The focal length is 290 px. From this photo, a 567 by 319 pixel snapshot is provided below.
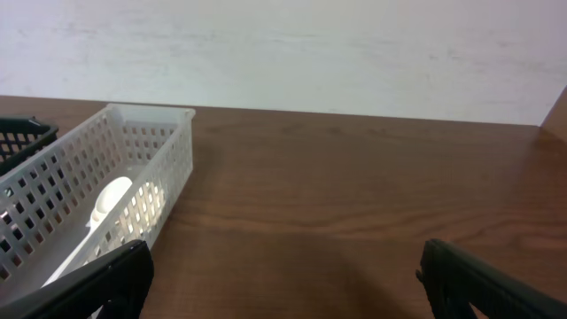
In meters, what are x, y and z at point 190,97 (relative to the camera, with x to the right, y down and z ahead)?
(-0.186, -0.126, 0.593)

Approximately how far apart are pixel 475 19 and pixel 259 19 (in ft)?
1.234

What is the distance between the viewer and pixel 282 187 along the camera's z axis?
0.395 metres

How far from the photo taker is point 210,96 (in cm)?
59.0

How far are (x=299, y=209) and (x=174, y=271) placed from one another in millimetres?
158

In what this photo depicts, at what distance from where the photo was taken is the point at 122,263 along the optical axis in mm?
79

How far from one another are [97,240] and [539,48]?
0.725 metres

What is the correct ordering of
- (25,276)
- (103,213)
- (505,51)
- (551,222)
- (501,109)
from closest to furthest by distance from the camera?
(25,276), (103,213), (551,222), (505,51), (501,109)

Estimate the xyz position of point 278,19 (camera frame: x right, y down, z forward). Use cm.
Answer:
(-0.4, -24.4, 50.2)

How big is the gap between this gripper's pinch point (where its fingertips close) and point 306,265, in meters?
0.212

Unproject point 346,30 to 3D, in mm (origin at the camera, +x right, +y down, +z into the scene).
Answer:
(117, -227, 509)

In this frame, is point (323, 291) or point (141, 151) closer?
point (323, 291)

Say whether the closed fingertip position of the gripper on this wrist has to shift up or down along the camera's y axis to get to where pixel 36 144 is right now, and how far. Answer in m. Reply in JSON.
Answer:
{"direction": "up", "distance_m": 0.049}

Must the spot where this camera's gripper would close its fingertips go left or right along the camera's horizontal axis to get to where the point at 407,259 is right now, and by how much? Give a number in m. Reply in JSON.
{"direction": "right", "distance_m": 0.135}

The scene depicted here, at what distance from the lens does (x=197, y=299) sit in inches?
10.09

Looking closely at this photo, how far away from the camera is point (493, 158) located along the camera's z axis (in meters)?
0.487

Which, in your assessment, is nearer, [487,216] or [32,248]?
[32,248]

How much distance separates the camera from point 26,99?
599 millimetres

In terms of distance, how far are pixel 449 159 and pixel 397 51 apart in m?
0.216

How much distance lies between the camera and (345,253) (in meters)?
0.306

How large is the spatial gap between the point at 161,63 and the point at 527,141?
0.718m

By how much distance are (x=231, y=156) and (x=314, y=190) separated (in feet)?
0.477

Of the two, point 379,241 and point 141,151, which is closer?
point 379,241

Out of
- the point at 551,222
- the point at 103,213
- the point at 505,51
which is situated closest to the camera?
the point at 103,213

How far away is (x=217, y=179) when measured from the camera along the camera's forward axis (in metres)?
0.404

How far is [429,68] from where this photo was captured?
21.40 inches

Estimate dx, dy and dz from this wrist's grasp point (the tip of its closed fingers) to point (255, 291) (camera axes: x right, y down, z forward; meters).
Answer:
(-0.023, 0.089, 0.170)
